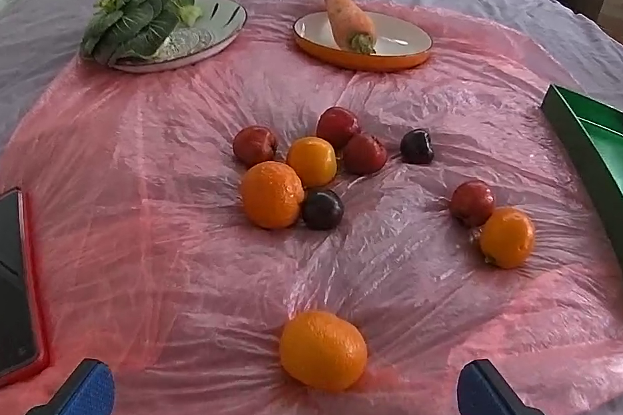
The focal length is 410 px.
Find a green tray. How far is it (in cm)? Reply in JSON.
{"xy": [614, 148], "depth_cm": 35.9}
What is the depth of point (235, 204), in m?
0.271
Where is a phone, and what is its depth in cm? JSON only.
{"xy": [0, 340], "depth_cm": 20.5}
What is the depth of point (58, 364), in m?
0.201
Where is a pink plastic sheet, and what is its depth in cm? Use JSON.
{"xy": [159, 280], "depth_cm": 22.9}
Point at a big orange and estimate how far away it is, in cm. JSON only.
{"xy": [322, 349], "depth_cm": 18.9}
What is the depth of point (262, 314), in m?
0.219
